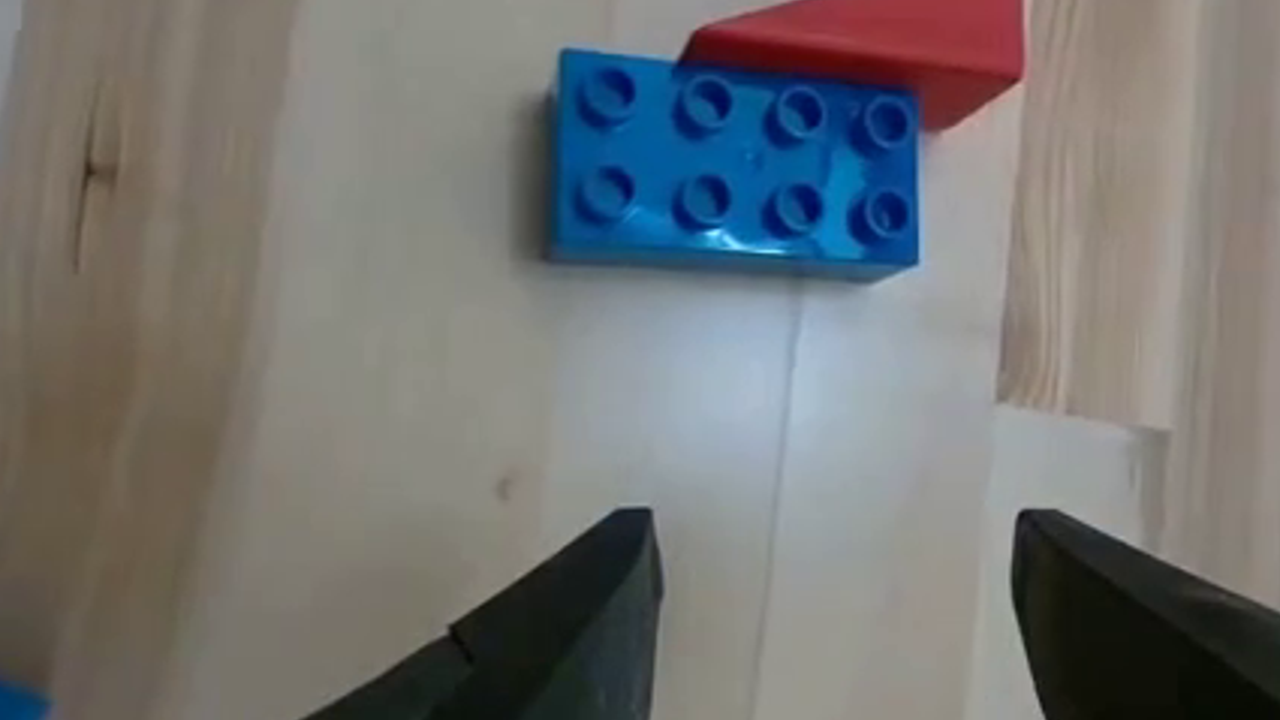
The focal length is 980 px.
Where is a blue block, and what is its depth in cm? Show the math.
Pixel: (733, 170)
Edges: (554, 154), (915, 176)
Apparent span = √((915 - 554)² + (176 - 154)²) = 362 px
True span ≈ 6.4 cm
Distance = focal length · true span / apparent span = 980 · 6.4 / 362 = 17.3 cm
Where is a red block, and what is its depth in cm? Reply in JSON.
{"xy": [920, 28], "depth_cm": 17.1}
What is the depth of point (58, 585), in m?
0.148
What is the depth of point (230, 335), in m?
0.158
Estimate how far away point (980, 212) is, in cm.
20.3
